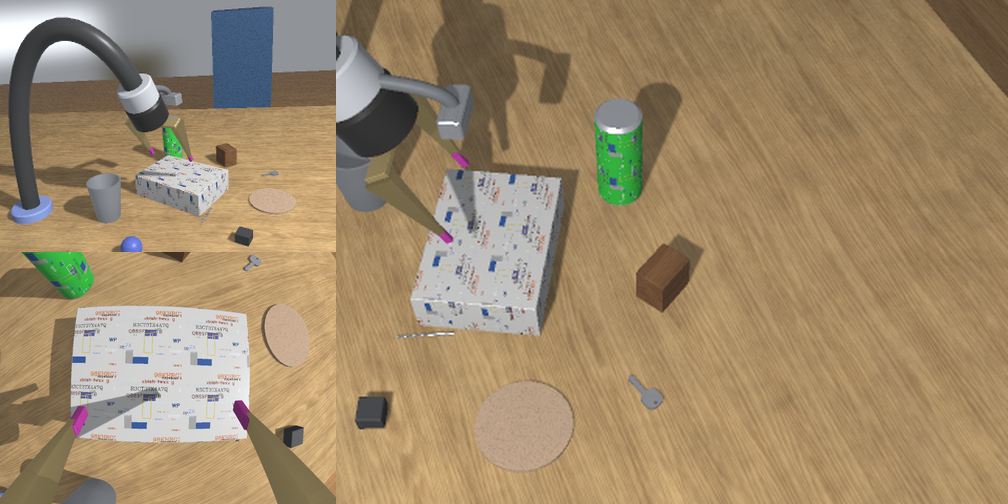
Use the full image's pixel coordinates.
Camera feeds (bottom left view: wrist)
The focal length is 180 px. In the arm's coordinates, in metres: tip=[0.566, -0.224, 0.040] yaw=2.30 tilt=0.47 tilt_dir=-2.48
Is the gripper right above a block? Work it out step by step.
Block: pixel (293, 436)
Spot straight below the gripper: (157, 402)
Offset right in the image: about 0.193 m
Offset up in the image: about -0.066 m
Image right, in the arm's axes = (cos(yaw), sin(yaw)) = (cos(2.30), sin(2.30)) = (-0.666, 0.746)
Image up, in the arm's axes = (-sin(yaw), cos(yaw)) = (-0.746, -0.666)
Move = offset right * image right + offset up * image up = 0.193 * (-0.666, 0.746) + (-0.066) * (-0.746, -0.666) = (-0.079, 0.188) m
New position = tip + move = (0.566, -0.224) + (-0.079, 0.188) = (0.487, -0.036) m
Distance to move = sqrt((-0.079)^2 + 0.188^2) = 0.204 m
Lined up (within 0.02 m)? 0.204 >= 0.02, so no
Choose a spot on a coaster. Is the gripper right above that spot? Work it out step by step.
Coaster: pixel (286, 335)
Spot straight below the gripper: (157, 402)
Offset right in the image: about 0.198 m
Offset up in the image: about 0.082 m
Image right, in the arm's axes = (cos(yaw), sin(yaw)) = (cos(2.30), sin(2.30)) = (-0.666, 0.746)
Image up, in the arm's axes = (-sin(yaw), cos(yaw)) = (-0.746, -0.666)
Move = offset right * image right + offset up * image up = 0.198 * (-0.666, 0.746) + 0.082 * (-0.746, -0.666) = (-0.193, 0.093) m
New position = tip + move = (0.566, -0.224) + (-0.193, 0.093) = (0.373, -0.131) m
Distance to move = sqrt((-0.193)^2 + 0.093^2) = 0.214 m
Lined up (within 0.02 m)? 0.214 >= 0.02, so no
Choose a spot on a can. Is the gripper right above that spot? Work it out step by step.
Can: pixel (63, 270)
Spot straight below the gripper: (157, 402)
Offset right in the image: about -0.097 m
Offset up in the image: about 0.139 m
Image right, in the arm's axes = (cos(yaw), sin(yaw)) = (cos(2.30), sin(2.30)) = (-0.666, 0.746)
Image up, in the arm's axes = (-sin(yaw), cos(yaw)) = (-0.746, -0.666)
Move = offset right * image right + offset up * image up = -0.097 * (-0.666, 0.746) + 0.139 * (-0.746, -0.666) = (-0.039, -0.165) m
New position = tip + move = (0.566, -0.224) + (-0.039, -0.165) = (0.527, -0.389) m
Distance to move = sqrt((-0.039)^2 + (-0.165)^2) = 0.170 m
Lined up (within 0.02 m)? 0.170 >= 0.02, so no
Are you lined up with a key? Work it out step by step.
Key: pixel (253, 262)
Spot straight below the gripper: (157, 402)
Offset right in the image: about 0.164 m
Offset up in the image: about 0.208 m
Image right, in the arm's axes = (cos(yaw), sin(yaw)) = (cos(2.30), sin(2.30)) = (-0.666, 0.746)
Image up, in the arm's axes = (-sin(yaw), cos(yaw)) = (-0.746, -0.666)
Move = offset right * image right + offset up * image up = 0.164 * (-0.666, 0.746) + 0.208 * (-0.746, -0.666) = (-0.264, -0.016) m
New position = tip + move = (0.566, -0.224) + (-0.264, -0.016) = (0.302, -0.240) m
Distance to move = sqrt((-0.264)^2 + (-0.016)^2) = 0.264 m
Lined up (within 0.02 m)? 0.264 >= 0.02, so no
